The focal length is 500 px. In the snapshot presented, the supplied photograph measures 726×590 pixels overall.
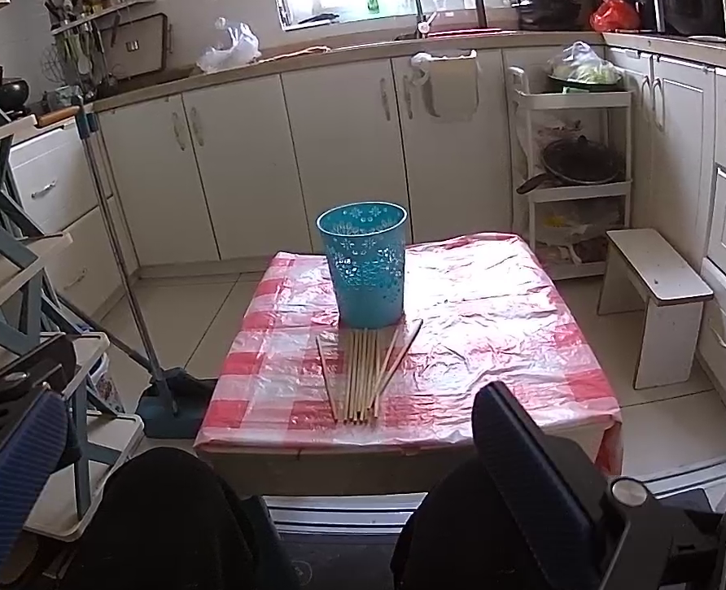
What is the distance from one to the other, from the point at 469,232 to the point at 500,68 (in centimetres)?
57.9

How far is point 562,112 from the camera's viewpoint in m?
1.45

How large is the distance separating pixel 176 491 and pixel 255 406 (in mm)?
231

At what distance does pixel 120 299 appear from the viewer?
1784 millimetres

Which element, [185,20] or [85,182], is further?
[185,20]

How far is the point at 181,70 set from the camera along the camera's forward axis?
73.67 inches

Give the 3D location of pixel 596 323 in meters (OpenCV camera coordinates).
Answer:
(0.676, 0.091, 1.325)

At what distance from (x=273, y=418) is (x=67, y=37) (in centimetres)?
213.4

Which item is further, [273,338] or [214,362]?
[214,362]

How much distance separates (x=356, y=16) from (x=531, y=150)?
3.514 ft

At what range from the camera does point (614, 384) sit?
3.668 ft

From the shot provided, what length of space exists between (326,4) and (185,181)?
1001 mm

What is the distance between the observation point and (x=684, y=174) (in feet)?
3.50

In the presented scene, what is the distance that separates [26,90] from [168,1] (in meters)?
0.79

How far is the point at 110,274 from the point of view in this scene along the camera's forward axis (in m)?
1.72

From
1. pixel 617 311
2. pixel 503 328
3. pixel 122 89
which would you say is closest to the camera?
pixel 503 328

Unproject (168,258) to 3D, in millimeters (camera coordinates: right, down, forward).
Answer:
(-775, -142, 1892)

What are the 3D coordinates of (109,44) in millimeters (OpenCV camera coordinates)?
(-1096, -1118, 1807)

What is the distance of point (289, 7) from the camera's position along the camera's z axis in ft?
6.20

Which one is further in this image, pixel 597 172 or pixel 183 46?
pixel 183 46

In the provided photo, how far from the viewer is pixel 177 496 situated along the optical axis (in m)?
0.36

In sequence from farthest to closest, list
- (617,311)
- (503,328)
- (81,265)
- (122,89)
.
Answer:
(122,89) > (81,265) > (617,311) > (503,328)

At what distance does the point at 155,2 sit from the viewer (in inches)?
71.50
